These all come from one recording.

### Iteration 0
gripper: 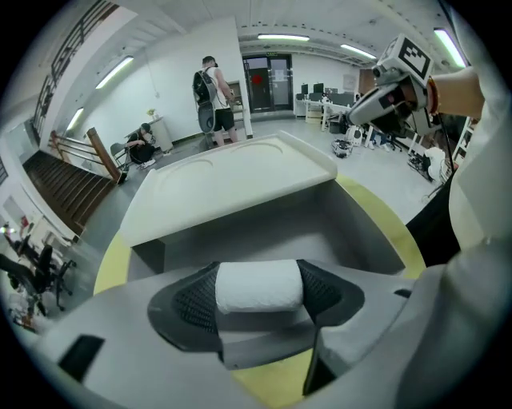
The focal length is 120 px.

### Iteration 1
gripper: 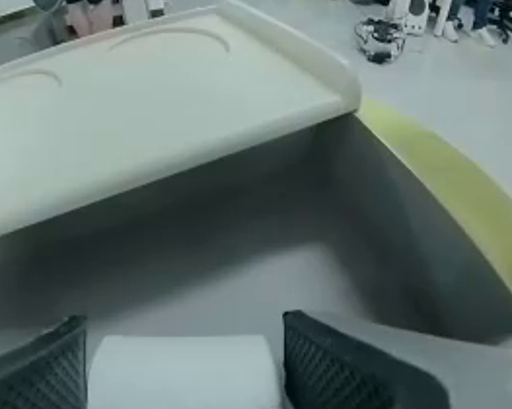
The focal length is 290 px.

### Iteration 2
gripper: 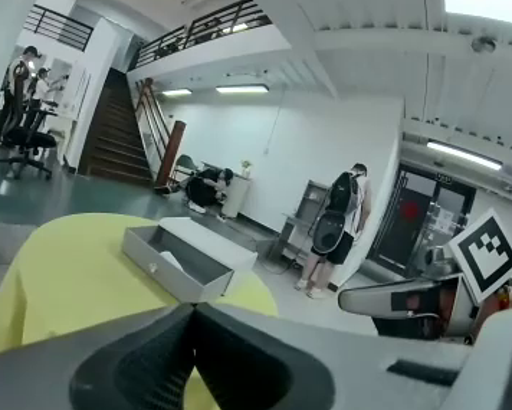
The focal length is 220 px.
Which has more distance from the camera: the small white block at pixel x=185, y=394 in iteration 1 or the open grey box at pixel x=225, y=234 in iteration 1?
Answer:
The more distant is the open grey box.
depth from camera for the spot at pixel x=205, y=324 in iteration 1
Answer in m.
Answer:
Approximately 0.13 m.
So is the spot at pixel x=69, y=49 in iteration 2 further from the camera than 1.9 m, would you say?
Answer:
Yes.
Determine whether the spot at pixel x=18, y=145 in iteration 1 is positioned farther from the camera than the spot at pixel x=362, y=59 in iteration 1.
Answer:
No.
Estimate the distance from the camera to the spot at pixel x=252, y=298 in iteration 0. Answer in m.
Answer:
Depth: 0.07 m.
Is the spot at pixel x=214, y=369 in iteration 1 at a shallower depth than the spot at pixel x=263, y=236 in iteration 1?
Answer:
Yes.
